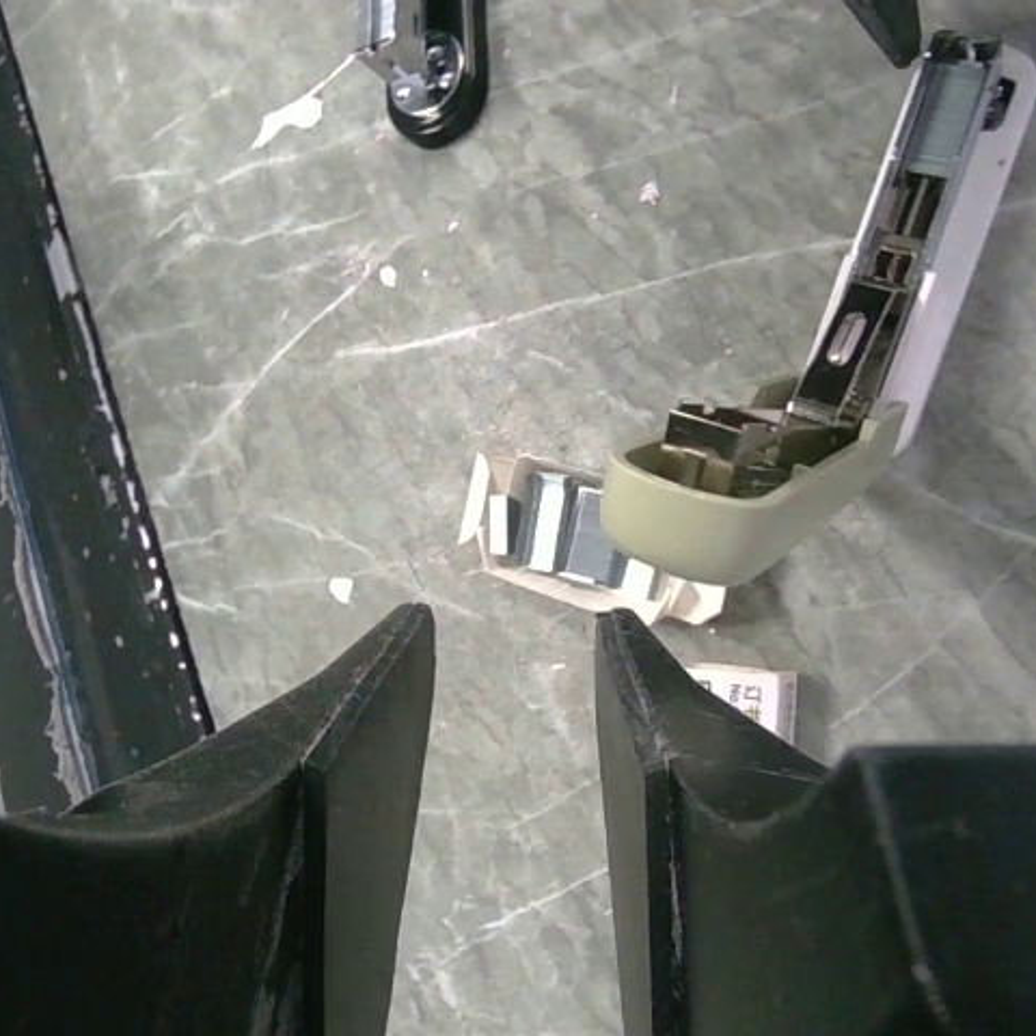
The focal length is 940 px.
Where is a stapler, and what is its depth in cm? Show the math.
Pixel: (419, 44)
Endpoints: (378, 74), (488, 74)
Size in pixels = 488 - 378 = 110 px
Physical size: about 3.5 cm
Depth = focal length * physical size / size in pixels = 940 * 3.5 / 110 = 29.9 cm
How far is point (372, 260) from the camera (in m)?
0.323
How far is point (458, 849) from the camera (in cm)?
28.6
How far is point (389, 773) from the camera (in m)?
0.110
